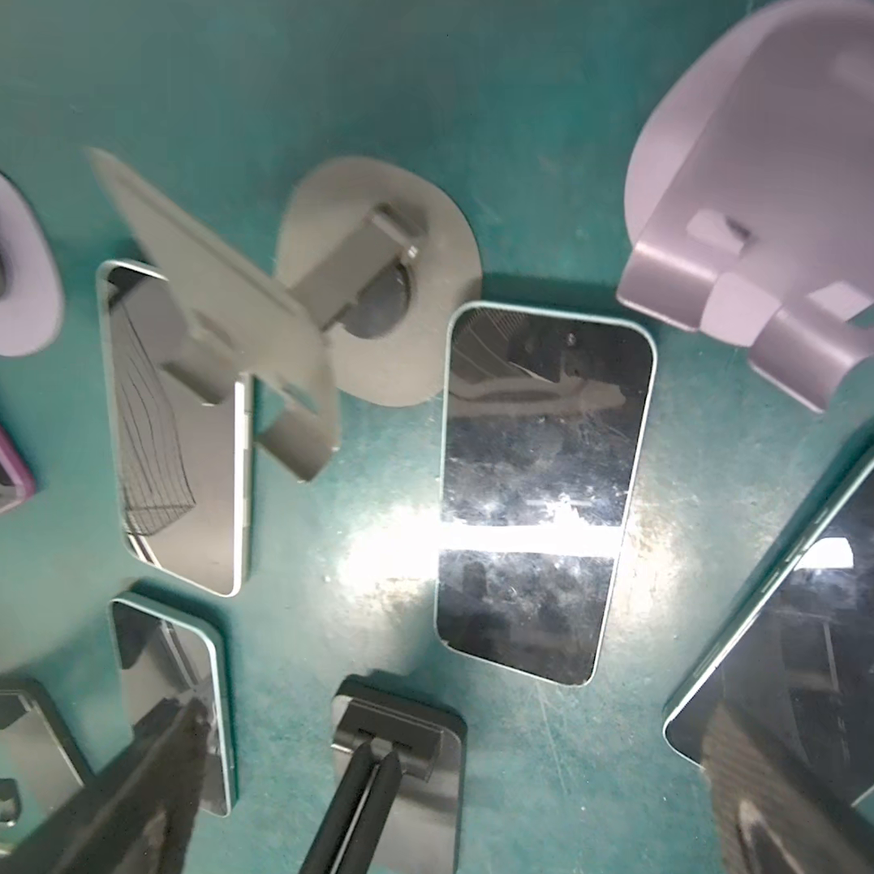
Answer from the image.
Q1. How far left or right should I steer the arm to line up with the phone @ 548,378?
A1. Right: 4 centimetres

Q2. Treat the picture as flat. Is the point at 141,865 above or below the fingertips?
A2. Below

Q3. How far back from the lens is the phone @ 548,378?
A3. Approximately 20 centimetres

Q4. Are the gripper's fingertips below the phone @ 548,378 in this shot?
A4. Yes

